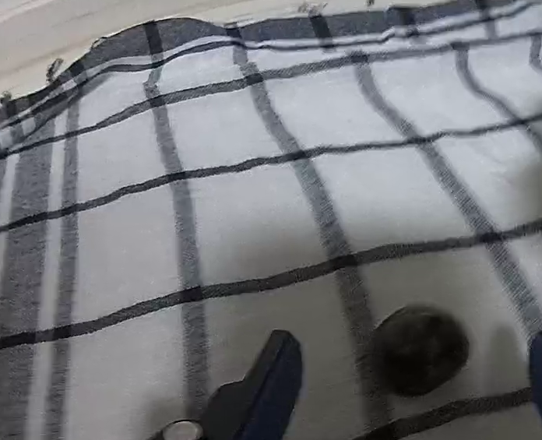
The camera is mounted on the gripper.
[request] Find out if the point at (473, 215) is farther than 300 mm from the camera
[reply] nope
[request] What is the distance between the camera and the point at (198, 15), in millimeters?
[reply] 328 mm
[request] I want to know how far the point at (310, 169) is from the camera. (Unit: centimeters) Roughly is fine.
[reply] 20 cm
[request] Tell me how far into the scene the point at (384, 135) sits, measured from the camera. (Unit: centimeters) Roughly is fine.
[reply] 21 cm
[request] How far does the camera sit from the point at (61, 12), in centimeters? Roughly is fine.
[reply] 31 cm
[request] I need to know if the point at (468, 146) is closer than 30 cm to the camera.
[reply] yep
